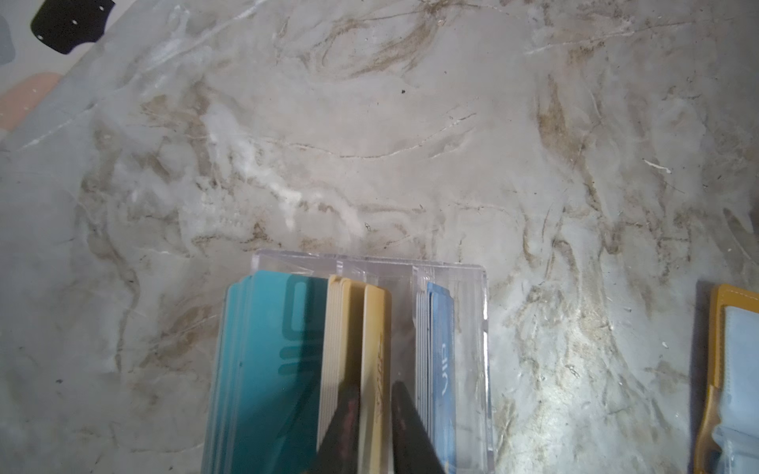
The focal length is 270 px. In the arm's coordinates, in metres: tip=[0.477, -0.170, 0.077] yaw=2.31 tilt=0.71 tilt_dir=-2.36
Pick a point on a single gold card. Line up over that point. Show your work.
Single gold card: pixel (376, 328)
Going straight down, the gripper lands at: (372, 396)
Offset right in the image: about 0.001 m
Offset up in the image: about 0.023 m
Image right, in the arm's axes = (cos(yaw), sin(yaw)) = (cos(2.31), sin(2.31)) = (-0.674, 0.739)
Image up, in the arm's axes = (-sin(yaw), cos(yaw)) = (-0.739, -0.674)
Move = offset right * image right + offset up * image up = 0.001 * (-0.674, 0.739) + 0.023 * (-0.739, -0.674) = (-0.018, -0.015) m
Goal = tip + move = (0.477, -0.170) + (-0.018, -0.015) = (0.459, -0.185) m
Length of the move = sqrt((-0.018)^2 + (-0.015)^2) = 0.023 m
Already lined up (within 0.02 m)? 0.023 >= 0.02, so no
